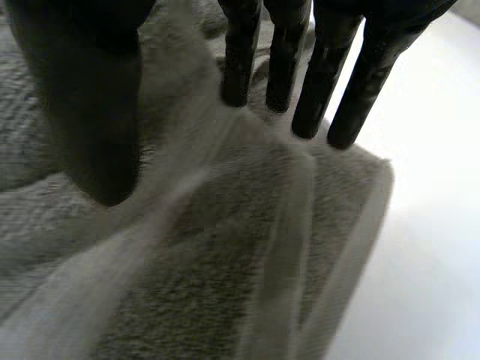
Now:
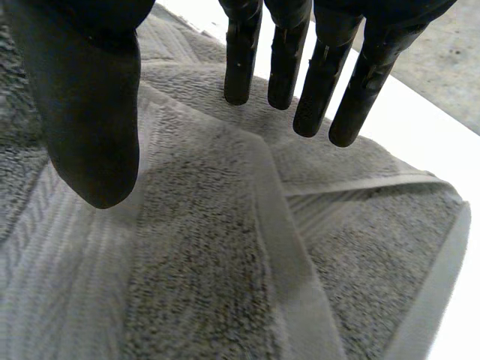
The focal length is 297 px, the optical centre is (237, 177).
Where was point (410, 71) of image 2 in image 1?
out of view
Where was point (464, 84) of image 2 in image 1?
out of view
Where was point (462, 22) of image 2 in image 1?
out of view
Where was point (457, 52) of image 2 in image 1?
out of view
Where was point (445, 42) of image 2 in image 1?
out of view
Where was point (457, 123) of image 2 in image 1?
out of view
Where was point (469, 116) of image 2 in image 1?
out of view
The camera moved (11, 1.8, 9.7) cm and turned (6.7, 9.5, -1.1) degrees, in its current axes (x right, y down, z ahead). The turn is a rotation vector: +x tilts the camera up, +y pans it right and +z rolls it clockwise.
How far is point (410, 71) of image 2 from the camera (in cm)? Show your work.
In image 1: out of view, so can't triangulate
Estimated depth ≈ 50.3 cm
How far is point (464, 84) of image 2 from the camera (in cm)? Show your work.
In image 1: out of view, so can't triangulate
Estimated depth ≈ 45.8 cm
